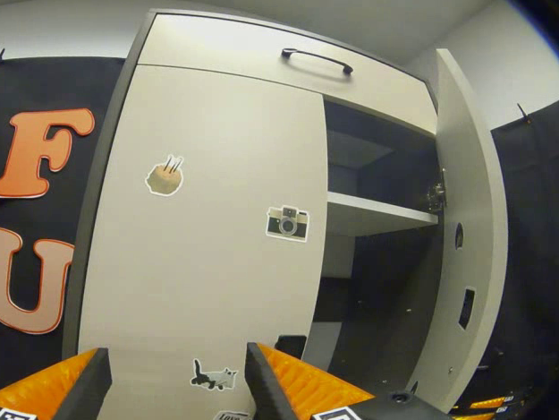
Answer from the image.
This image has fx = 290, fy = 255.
> What's the range from the camera to the small animal sticker at pixel <214, 375>, in cm?
25.6 cm.
> Tell me the distance from the viewpoint to the drawer at pixel <283, 57>. Use cm.
About 38.9 cm.
> How far is it from the small animal sticker at pixel <214, 375> over to the white shelf at pixel <377, 212>, in cm?
approx 33.1 cm
> how much further is the spot at <385, 220> than the spot at <170, 32> from the cam
Use cm.
Approximately 12.8 cm.
